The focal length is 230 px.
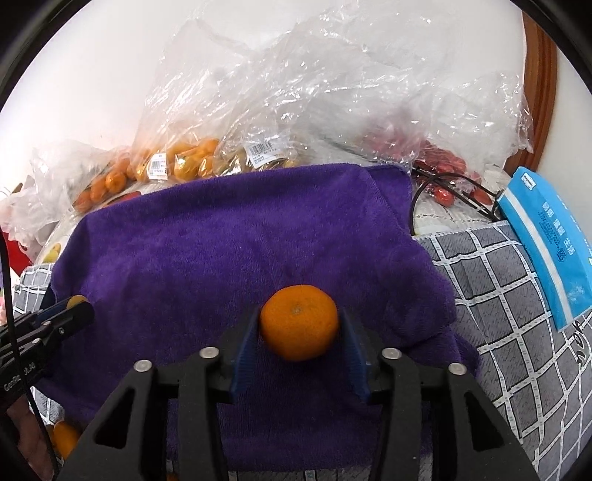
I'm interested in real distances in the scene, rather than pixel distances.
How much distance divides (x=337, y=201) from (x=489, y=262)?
0.144 m

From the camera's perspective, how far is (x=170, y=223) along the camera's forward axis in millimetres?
199

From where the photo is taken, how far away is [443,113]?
231mm

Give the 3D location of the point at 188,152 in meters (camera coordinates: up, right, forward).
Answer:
(0.126, -0.142, 0.244)

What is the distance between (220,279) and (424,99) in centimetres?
22.6

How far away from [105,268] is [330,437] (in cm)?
24.4

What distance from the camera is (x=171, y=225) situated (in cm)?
19.9

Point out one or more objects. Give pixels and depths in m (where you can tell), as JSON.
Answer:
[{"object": "orange mandarin", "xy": [299, 326], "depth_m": 0.096}, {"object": "black cable", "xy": [444, 184]}, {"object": "loose mandarin", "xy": [64, 436]}, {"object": "blue packet", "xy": [547, 241]}]

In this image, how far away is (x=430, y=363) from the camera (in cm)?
8.8

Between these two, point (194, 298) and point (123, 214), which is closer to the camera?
point (194, 298)

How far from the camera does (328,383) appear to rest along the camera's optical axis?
10.6 centimetres

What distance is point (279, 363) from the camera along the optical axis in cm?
11.6

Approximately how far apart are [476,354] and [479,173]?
9.75 inches

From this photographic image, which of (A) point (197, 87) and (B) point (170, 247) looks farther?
(A) point (197, 87)

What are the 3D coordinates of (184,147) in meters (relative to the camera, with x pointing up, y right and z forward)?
(0.137, -0.151, 0.248)

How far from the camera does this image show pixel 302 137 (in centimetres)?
21.3

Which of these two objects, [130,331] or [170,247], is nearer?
[130,331]

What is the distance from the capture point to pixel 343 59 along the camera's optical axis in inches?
5.50
